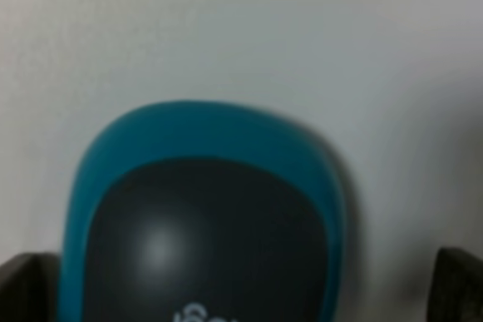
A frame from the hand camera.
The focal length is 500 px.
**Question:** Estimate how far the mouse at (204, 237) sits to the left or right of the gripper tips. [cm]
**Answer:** left: 0.6 cm

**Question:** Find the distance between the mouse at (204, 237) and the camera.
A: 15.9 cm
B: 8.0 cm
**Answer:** B

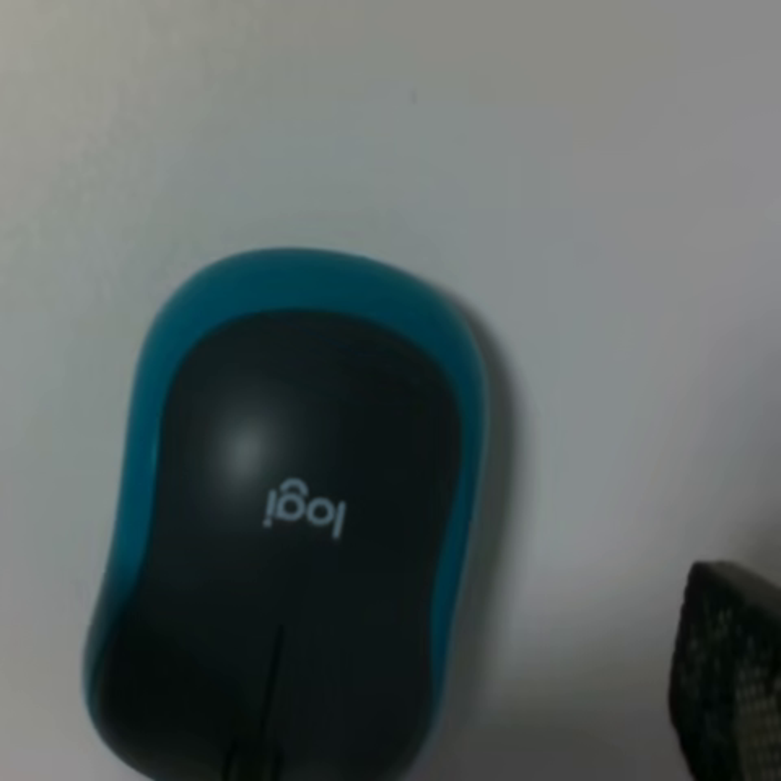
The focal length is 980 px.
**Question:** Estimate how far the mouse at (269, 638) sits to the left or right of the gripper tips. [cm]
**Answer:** left: 0.3 cm

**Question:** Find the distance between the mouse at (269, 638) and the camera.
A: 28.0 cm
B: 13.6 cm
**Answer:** B

